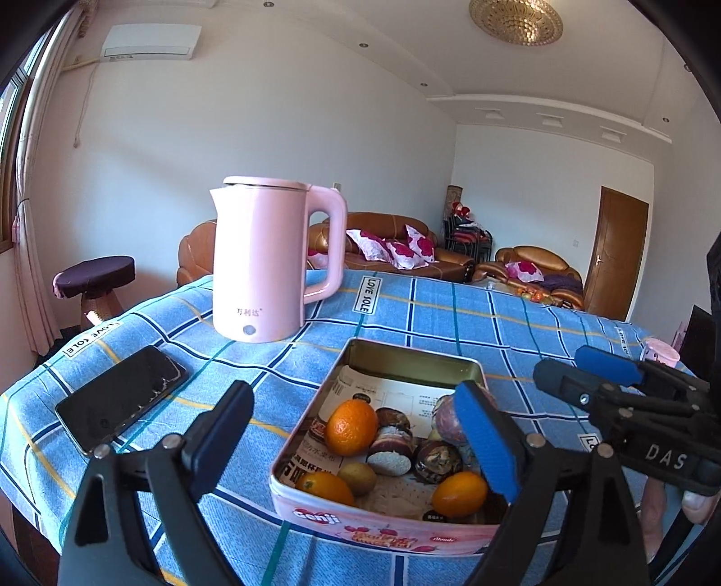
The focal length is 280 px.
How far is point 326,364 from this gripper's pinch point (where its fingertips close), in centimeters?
19.9

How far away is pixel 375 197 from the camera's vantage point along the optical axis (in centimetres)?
310.2

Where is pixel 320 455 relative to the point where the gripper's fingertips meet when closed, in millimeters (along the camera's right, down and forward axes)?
(-26, 82, 65)

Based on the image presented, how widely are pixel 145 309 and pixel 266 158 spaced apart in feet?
7.288

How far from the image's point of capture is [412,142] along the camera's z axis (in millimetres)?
3243

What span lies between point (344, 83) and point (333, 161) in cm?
97.0

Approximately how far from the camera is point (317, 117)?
2216 millimetres

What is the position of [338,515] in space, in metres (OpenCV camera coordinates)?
(-0.008, 0.113, 0.120)

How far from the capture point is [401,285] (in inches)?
19.75

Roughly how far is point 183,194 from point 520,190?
4.359 meters

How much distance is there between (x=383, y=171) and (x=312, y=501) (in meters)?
3.454

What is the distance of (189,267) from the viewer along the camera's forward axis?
152.7cm

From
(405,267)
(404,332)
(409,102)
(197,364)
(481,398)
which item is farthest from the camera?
(409,102)

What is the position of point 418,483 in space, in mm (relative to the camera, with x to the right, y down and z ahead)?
(51, 136, 179)

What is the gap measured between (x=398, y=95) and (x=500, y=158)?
196.5 centimetres

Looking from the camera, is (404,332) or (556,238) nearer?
(404,332)

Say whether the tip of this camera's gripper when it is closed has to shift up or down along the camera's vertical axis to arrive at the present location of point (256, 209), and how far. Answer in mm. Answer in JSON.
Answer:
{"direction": "up", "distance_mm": 155}

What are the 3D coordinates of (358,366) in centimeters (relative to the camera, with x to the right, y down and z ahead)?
(0.6, 6.8, 32.0)

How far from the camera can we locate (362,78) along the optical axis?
2.335m

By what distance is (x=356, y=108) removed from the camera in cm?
246.9

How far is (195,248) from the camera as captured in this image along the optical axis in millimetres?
1385

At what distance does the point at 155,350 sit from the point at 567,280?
388.2 centimetres

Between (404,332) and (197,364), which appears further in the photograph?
(404,332)

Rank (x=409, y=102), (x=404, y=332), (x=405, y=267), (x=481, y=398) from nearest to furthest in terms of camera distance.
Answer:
(x=481, y=398)
(x=404, y=332)
(x=405, y=267)
(x=409, y=102)

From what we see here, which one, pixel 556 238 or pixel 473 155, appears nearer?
pixel 556 238

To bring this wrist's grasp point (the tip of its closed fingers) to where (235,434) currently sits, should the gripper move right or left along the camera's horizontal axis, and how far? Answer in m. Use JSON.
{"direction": "left", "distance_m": 0.043}

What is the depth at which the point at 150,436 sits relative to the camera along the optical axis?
17.3 centimetres
